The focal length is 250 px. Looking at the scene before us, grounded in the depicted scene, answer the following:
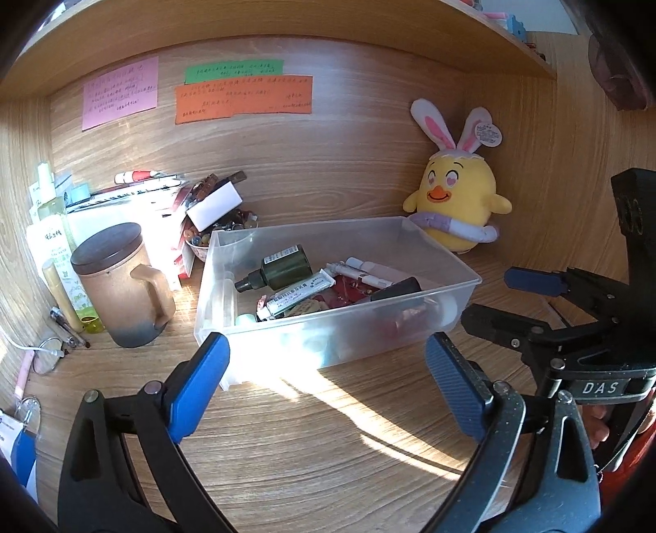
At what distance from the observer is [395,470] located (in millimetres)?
136

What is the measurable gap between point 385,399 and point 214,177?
1.090 ft

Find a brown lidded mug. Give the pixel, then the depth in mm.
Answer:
[121,283], 170 mm

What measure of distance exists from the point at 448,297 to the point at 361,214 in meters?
0.283

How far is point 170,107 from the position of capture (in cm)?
26.0

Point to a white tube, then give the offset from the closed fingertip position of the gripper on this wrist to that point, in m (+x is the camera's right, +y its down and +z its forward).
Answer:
(299, 289), offset (-0.029, -0.011, 0.121)

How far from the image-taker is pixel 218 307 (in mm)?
230

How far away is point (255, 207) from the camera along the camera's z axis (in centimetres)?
39.0

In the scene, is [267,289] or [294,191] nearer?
[267,289]

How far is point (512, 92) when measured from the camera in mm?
270

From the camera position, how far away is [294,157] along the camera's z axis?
370 mm

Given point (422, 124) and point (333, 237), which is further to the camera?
point (422, 124)

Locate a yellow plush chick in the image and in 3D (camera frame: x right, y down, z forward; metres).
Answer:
(455, 205), at (0.195, -0.092, 0.345)

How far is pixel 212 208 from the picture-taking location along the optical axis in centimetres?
29.8

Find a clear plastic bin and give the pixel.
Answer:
(414, 324)

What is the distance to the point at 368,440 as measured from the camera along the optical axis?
159mm

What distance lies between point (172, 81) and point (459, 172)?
45.8 cm

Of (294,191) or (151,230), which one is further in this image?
(294,191)

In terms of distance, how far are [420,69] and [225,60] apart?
13.04 inches

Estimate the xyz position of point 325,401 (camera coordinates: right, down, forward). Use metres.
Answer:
(-0.003, 0.114, 0.190)

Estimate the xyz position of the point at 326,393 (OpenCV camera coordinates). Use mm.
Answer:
(-2, 110, 197)

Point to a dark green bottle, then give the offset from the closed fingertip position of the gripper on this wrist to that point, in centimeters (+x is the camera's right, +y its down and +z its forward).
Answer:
[283,273], offset (-5.1, -2.6, 15.1)
